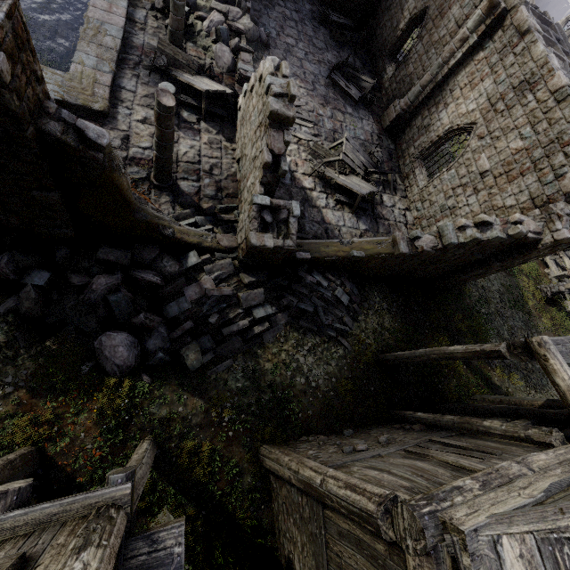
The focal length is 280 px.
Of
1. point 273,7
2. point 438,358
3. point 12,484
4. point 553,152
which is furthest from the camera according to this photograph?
point 273,7

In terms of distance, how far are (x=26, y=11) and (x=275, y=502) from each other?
1883 cm

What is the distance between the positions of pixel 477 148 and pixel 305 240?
8928 mm

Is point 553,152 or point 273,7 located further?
point 273,7

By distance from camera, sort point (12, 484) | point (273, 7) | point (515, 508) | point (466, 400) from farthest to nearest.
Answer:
point (273, 7) > point (466, 400) > point (515, 508) > point (12, 484)

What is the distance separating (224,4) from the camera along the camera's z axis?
1430 cm

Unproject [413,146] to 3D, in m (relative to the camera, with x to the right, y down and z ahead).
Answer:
(7.04, -7.57, 15.59)

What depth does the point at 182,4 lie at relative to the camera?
10852 millimetres

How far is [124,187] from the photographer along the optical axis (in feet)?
20.2

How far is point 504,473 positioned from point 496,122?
1304 centimetres

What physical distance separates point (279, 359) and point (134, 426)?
14.3 feet

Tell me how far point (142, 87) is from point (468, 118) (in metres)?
14.0

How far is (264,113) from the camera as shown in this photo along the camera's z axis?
337 inches

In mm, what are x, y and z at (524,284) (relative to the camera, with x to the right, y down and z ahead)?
(15064, -28, 17953)

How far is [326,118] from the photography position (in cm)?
1516

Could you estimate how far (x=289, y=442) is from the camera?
832cm

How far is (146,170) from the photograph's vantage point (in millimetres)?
10133

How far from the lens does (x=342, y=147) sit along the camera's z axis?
14523 mm

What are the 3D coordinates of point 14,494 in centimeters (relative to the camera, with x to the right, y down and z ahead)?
(-281, 218, 296)

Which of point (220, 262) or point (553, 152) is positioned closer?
point (220, 262)

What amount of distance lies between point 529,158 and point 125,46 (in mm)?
16330

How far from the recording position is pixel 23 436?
605 cm

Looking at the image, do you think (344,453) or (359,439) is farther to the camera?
(359,439)
